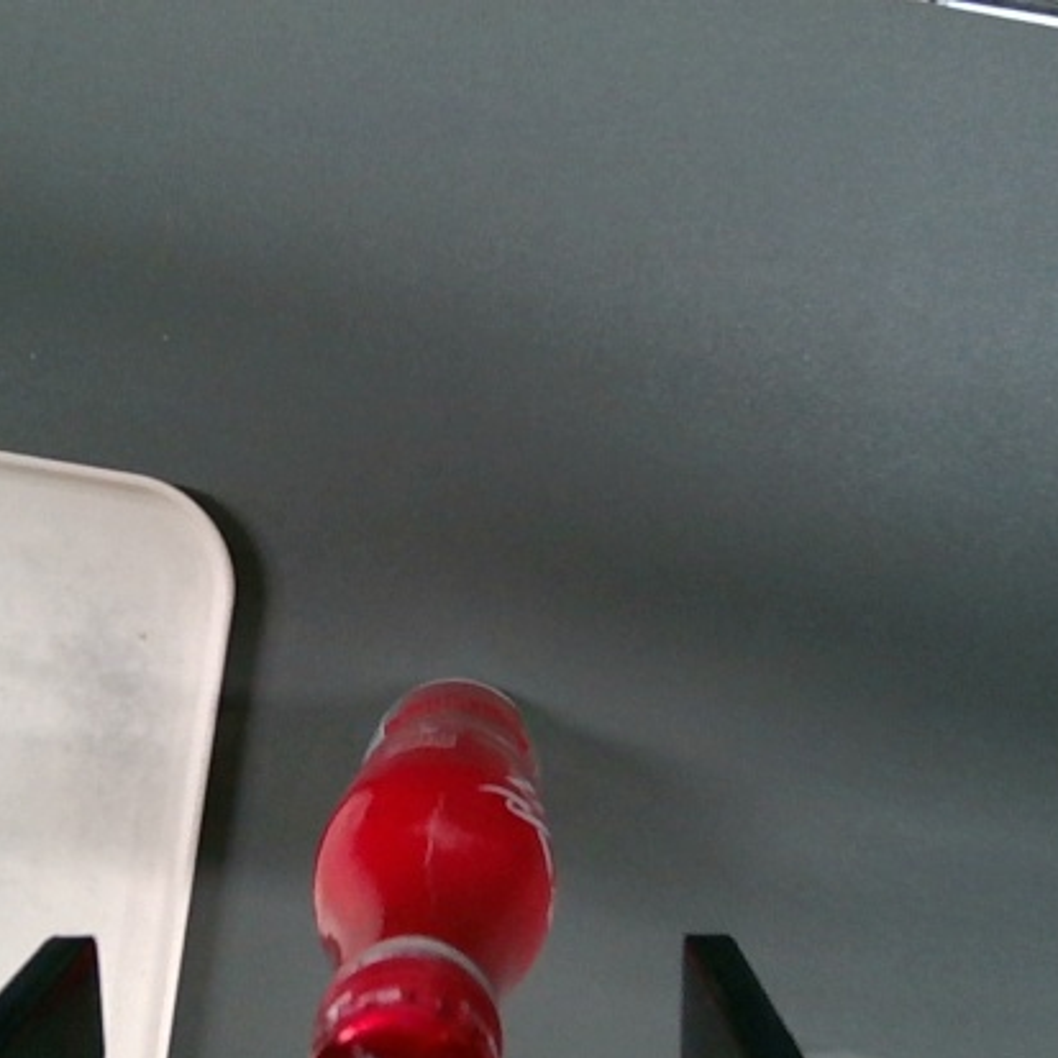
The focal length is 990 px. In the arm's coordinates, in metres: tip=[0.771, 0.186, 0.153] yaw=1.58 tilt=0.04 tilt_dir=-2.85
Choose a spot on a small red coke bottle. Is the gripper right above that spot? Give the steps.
Small red coke bottle: at (434, 859)
Spot straight below the gripper: (380, 954)
Error right in the picture ≈ 0.008 m
Error up in the picture ≈ 0.006 m
Picture right, in the arm's axes = (cos(yaw), sin(yaw)) = (cos(1.58), sin(1.58)) = (-0.009, 1.000)
Picture up, in the arm's axes = (-sin(yaw), cos(yaw)) = (-1.000, -0.009)
Move = error right × picture right + error up × picture up = 0.008 × (-0.009, 1.000) + 0.006 × (-1.000, -0.009) = (-0.006, 0.008) m
New position = tip + move = (0.771, 0.186) + (-0.006, 0.008) = (0.765, 0.194) m
Distance to move = √((-0.006)² + 0.008²) = 0.010 m
Lined up (within 0.02 m)? 0.010 < 0.02, so yes
